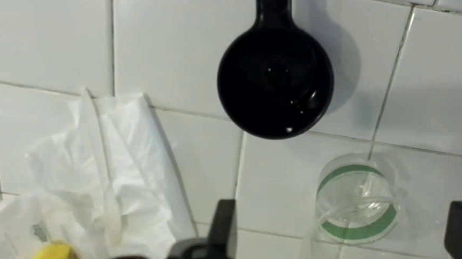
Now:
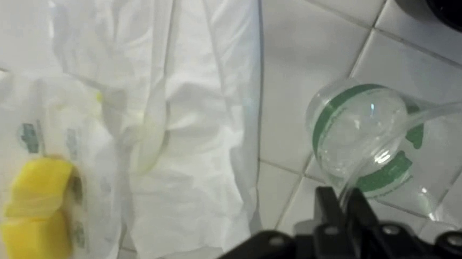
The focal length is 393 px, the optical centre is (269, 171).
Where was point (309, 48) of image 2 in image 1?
[203, 143]
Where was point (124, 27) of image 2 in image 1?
[76, 156]
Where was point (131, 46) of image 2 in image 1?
[84, 166]
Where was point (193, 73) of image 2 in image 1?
[127, 177]
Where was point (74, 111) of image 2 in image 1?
[60, 213]
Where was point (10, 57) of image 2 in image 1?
[14, 186]
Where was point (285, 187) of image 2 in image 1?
hidden
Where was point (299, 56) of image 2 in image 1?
[198, 150]
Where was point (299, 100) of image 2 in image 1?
[209, 178]
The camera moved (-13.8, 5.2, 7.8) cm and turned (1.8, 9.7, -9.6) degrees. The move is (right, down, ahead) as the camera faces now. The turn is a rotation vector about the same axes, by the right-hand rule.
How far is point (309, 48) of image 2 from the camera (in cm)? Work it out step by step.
Match in image 1: (203, 143)
Lens distortion: small
With the camera's turn undone = (203, 143) rotated by (-1.8, -9.7, 9.6) degrees = (137, 138)
Disparity in x = 137 - 309 = -172 px
Pixels from centre = 137 - 269 = -132 px
Depth = (focal length · move right - pixels from centre · move ahead) / disparity = (393 · (-13.8) - (-132) · 7.8) / (-172) = (-5423.4 - (-1029.6)) / (-172) = -4393.8 / (-172) = 25.5 cm
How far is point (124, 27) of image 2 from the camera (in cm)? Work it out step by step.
Match in image 1: (76, 156)
Lens distortion: small
With the camera's turn undone = (76, 156) rotated by (-1.8, -9.7, 9.6) degrees = (-9, 126)
Disparity in x = -9 - 124 = -133 px
Pixels from centre = -9 - 269 = -278 px
Depth = (focal length · move right - pixels from centre · move ahead) / disparity = (393 · (-13.8) - (-278) · 7.8) / (-133) = (-5423.4 - (-2168.4)) / (-133) = -3255 / (-133) = 24.5 cm
